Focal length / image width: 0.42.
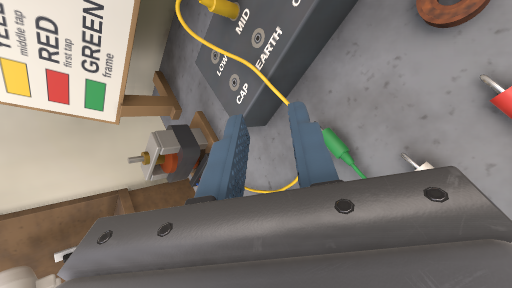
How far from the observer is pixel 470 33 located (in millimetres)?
135

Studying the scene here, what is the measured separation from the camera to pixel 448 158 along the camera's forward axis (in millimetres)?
149

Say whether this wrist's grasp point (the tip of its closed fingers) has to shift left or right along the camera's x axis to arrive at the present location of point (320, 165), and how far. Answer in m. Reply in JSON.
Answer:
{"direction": "right", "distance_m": 0.017}

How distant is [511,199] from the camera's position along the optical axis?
0.131 m

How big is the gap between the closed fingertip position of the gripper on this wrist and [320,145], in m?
0.058

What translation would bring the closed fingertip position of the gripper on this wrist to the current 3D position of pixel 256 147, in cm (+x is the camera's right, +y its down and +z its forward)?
(-0.7, 1.9, 12.7)

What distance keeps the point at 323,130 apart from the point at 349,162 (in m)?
0.034

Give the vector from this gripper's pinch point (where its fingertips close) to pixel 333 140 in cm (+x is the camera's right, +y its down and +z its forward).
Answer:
(5.8, 1.2, 4.1)

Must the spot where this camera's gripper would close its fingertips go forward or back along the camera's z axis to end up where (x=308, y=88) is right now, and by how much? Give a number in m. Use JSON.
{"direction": "forward", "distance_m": 0.066}

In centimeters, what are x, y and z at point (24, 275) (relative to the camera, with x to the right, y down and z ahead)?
(-63.2, 35.9, 61.9)

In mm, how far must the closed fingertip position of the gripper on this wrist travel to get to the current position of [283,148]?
101

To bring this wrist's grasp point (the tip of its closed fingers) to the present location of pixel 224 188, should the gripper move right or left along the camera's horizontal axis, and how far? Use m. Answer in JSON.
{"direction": "left", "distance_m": 0.021}

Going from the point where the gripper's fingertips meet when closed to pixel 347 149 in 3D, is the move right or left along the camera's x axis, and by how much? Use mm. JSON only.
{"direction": "right", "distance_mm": 68}

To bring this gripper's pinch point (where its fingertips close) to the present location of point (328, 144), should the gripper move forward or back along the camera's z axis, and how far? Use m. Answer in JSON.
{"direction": "forward", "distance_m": 0.043}

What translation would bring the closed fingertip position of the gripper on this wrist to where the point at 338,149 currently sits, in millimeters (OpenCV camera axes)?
(61, 20, 38)

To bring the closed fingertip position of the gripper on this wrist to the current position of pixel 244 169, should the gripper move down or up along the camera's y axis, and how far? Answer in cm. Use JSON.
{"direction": "down", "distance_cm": 2.9}

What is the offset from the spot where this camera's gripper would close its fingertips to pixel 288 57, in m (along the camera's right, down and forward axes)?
(0.019, -0.056, 0.034)

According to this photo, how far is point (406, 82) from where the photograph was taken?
0.528ft
